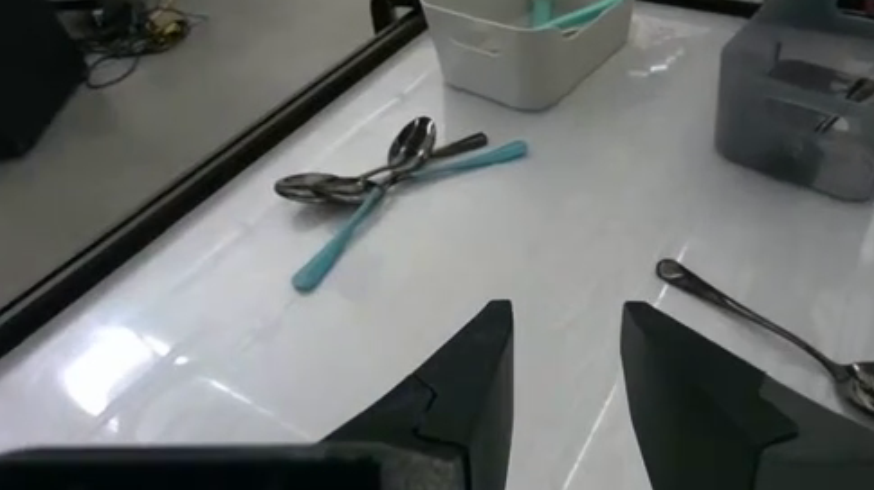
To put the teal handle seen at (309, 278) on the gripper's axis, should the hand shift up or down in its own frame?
Down

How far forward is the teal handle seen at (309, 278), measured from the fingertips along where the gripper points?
About 10.0 in

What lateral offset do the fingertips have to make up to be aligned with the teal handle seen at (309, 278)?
Left by 5.9 in

